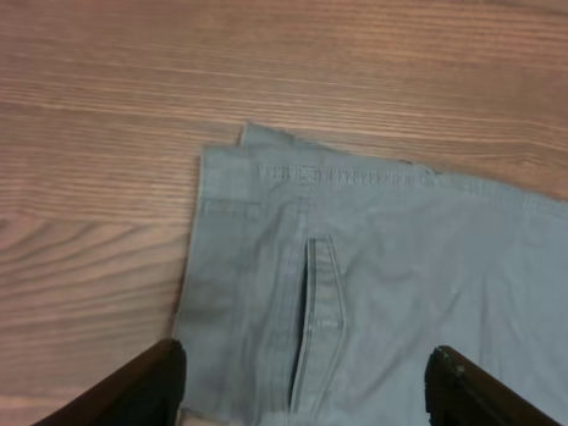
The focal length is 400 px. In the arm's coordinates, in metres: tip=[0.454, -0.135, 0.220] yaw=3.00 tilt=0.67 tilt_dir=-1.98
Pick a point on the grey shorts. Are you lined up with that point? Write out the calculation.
Grey shorts: at (369, 260)
Going straight down, the gripper lands at: (250, 317)
Offset right in the picture ≈ 0.093 m
Offset up in the picture ≈ 0.044 m
Picture right, in the arm's axes = (cos(yaw), sin(yaw)) = (cos(3.00), sin(3.00)) = (-0.990, 0.141)
Picture up, in the arm's axes = (-sin(yaw), cos(yaw)) = (-0.141, -0.990)
Move = offset right · picture right + offset up · picture up = 0.093 · (-0.990, 0.141) + 0.044 · (-0.141, -0.990) = (-0.098, -0.030) m
New position = tip + move = (0.454, -0.135) + (-0.098, -0.030) = (0.356, -0.165) m
Distance to move = √((-0.098)² + (-0.030)²) = 0.102 m
Lined up (within 0.02 m)? 0.102 ≥ 0.02, so no
